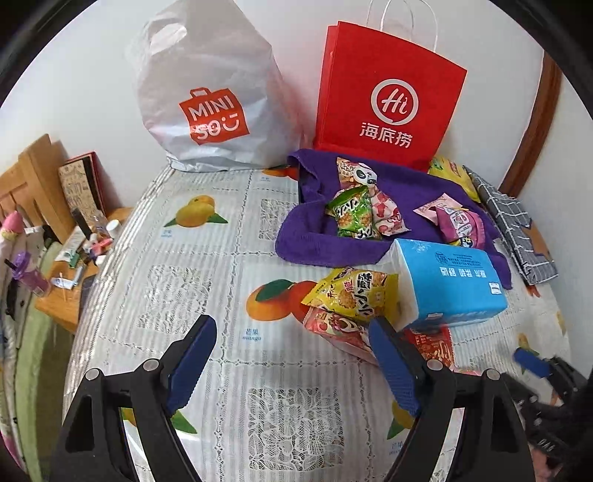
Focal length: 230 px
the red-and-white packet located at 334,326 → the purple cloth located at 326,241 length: 8.7 cm
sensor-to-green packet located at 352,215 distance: 24.7 cm
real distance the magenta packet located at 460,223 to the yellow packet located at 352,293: 20.1 cm
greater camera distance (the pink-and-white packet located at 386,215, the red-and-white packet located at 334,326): the pink-and-white packet
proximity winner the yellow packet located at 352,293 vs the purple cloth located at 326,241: the yellow packet
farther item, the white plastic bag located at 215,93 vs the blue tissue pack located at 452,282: the white plastic bag
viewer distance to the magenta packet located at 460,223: 24.8 cm
